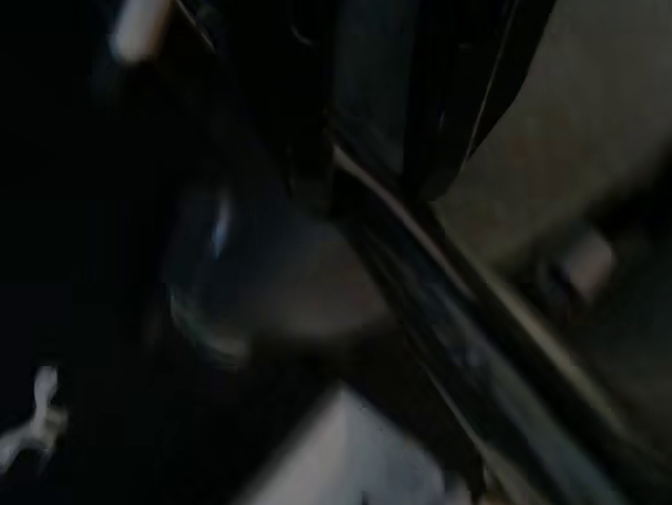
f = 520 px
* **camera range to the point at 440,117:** 3.1 in
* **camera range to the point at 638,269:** 35.1 in
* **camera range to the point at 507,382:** 2.9 in
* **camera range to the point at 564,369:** 2.8 in
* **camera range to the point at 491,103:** 3.1 in
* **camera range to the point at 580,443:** 2.5 in
